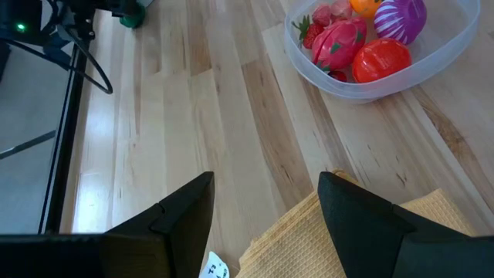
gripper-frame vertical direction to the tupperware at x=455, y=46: up
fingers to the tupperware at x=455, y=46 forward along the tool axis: 15.7 cm
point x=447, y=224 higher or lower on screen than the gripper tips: lower
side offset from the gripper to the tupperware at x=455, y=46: right: 18.7 cm
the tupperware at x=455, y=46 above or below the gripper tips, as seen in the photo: above
